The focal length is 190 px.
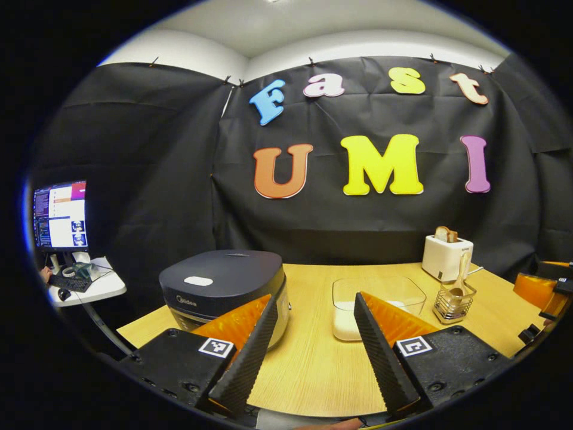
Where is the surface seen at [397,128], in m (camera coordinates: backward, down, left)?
(-0.600, -0.408, -0.433)

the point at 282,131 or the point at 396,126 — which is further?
the point at 282,131

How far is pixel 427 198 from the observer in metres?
0.573

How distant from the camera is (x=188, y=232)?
0.903 meters

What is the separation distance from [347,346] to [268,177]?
799 mm

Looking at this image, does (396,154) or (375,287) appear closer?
(375,287)

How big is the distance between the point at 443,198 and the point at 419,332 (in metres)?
0.721

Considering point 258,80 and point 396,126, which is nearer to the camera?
point 396,126

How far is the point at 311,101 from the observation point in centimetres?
78.4

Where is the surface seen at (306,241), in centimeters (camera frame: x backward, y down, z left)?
(-81.0, 13.1, -8.5)

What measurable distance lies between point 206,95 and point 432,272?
1527 millimetres

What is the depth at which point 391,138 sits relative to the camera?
0.615m

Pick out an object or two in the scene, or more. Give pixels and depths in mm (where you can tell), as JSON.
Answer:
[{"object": "monitor", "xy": [61, 215]}, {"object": "wire chopstick holder", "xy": [454, 301]}, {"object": "wooden table", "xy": [309, 369]}, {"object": "white toaster", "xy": [447, 255], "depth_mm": 411}, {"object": "dark-lidded rice cooker", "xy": [224, 286]}, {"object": "wooden spoon", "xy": [461, 275], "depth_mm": 272}]

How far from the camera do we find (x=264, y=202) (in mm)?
874

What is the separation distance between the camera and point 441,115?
19.14 inches

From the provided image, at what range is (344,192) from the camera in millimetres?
736

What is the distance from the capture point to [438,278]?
43.9 centimetres

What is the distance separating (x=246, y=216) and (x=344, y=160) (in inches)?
20.95
